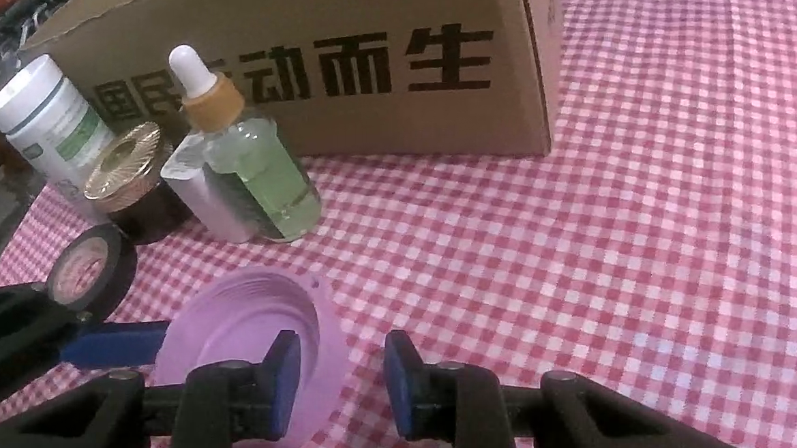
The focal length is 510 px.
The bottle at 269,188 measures 3.1 cm across.
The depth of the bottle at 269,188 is 20.1 cm.
